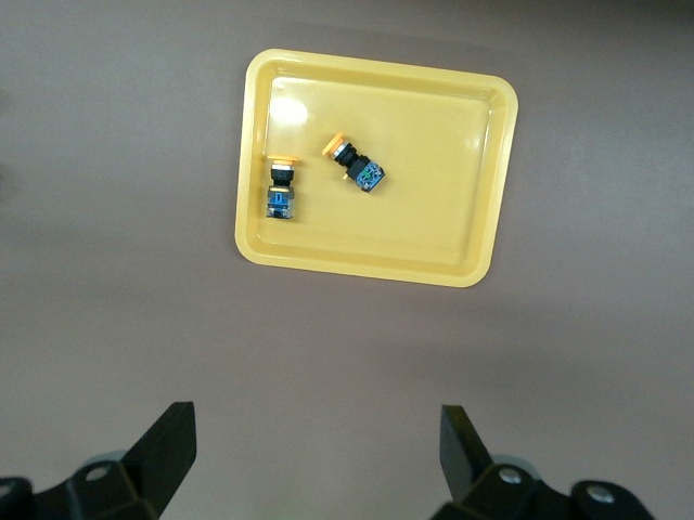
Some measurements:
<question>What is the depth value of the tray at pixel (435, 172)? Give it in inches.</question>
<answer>I'd say 21.7 in.</answer>
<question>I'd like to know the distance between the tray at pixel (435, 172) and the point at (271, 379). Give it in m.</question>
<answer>Straight line: 0.369 m.</answer>
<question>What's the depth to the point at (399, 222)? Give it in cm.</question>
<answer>Maybe 56.5 cm.</answer>
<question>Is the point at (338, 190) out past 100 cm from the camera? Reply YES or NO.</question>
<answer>NO</answer>
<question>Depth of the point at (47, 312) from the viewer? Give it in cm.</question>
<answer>Estimated at 59.1 cm.</answer>
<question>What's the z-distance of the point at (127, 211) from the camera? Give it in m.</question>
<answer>Close to 0.565 m.</answer>
